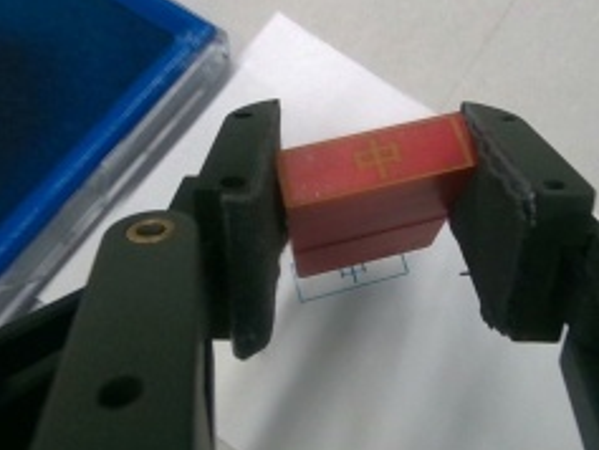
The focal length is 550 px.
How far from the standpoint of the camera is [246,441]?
0.132 metres

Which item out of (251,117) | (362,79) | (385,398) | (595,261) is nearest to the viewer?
(595,261)

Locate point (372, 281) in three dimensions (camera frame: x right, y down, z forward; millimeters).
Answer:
(19, 15, 144)

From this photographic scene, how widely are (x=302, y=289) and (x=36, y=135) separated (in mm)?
77

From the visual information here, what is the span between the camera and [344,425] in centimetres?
13.4

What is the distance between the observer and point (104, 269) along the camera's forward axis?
0.067 meters

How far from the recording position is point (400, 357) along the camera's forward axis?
0.139 m

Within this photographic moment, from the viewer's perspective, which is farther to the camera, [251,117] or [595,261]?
[251,117]

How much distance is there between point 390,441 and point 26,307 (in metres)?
0.095

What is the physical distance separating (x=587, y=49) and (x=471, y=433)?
124mm

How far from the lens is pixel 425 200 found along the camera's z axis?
0.297 ft

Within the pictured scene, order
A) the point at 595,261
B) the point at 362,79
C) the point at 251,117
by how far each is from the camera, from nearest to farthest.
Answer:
the point at 595,261
the point at 251,117
the point at 362,79

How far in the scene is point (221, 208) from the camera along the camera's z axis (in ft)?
0.248

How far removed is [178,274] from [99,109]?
9.2cm

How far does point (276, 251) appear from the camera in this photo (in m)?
0.088

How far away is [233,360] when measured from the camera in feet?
0.453

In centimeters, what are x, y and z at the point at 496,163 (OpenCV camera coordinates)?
(2.9, -0.9, 7.9)

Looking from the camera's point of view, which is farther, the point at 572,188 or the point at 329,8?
the point at 329,8

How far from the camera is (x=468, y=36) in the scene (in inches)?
6.67

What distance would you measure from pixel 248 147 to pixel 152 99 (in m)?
0.069

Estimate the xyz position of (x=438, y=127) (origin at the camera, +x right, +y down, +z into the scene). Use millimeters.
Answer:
(22, -15, 84)

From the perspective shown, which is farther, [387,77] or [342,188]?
[387,77]
